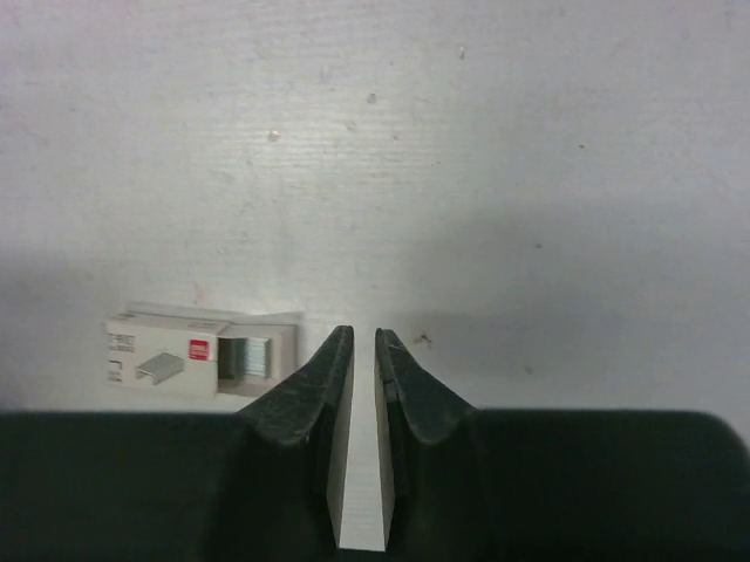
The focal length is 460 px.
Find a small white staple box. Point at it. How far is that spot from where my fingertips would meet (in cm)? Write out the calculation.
Where the fingertips would meet: pixel (363, 337), depth ≈ 14.9 cm
Small white staple box: pixel (196, 351), depth ≈ 19.1 cm
Forward = object depth − fingertip depth = 19.1 − 14.9 = 4.2 cm
Right of the fingertips ≈ -7.0 cm
Down from the fingertips ≈ 1.1 cm
Distance = √(forward² + right² + down²) = √(4.2² + (-7.0)² + 1.1²) = 8.2 cm
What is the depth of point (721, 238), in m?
0.177
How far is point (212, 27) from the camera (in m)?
0.185
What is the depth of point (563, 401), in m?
0.195
